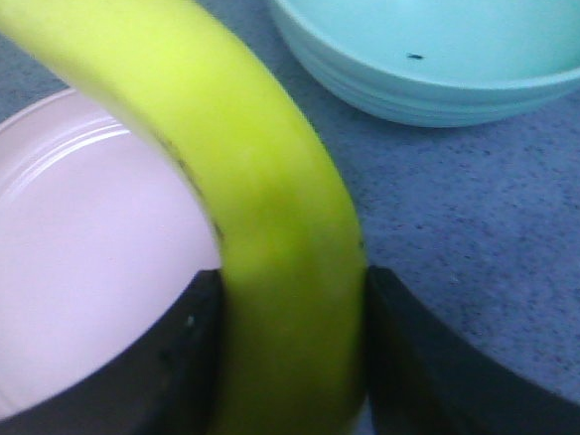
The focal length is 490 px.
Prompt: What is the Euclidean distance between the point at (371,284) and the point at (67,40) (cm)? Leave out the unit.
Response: 7.8

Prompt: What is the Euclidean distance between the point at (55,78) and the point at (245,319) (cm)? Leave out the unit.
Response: 25.3

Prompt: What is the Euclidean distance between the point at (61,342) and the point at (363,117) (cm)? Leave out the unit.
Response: 19.5

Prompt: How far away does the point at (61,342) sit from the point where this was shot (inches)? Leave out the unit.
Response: 9.4

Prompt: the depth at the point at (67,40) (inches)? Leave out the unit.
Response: 3.7

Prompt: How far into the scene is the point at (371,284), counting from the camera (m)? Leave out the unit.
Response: 0.105

